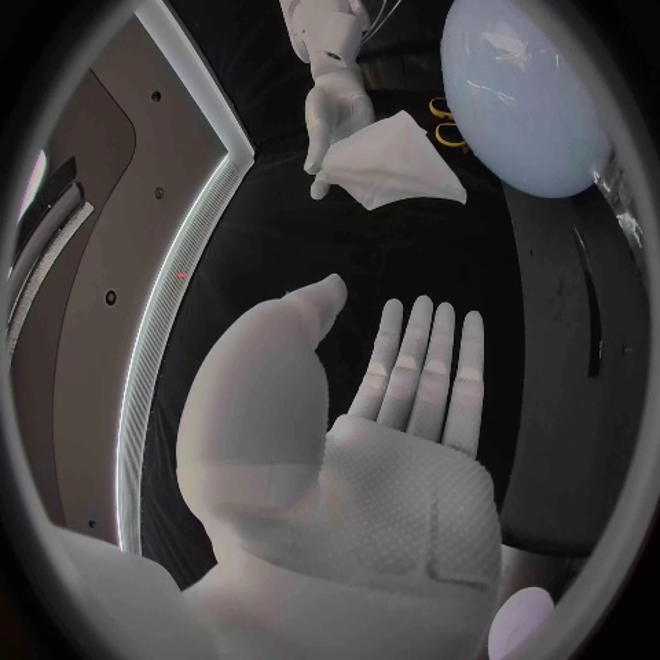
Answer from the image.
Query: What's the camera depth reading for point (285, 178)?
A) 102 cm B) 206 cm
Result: A
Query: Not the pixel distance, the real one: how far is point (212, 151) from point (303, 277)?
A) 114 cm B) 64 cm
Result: A
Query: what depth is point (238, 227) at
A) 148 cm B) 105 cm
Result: B
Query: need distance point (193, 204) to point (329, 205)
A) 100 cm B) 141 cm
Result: A
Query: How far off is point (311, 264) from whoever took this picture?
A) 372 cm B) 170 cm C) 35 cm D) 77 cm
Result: D
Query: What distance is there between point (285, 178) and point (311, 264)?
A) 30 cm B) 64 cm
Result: B
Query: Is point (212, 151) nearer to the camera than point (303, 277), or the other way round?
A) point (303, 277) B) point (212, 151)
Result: A
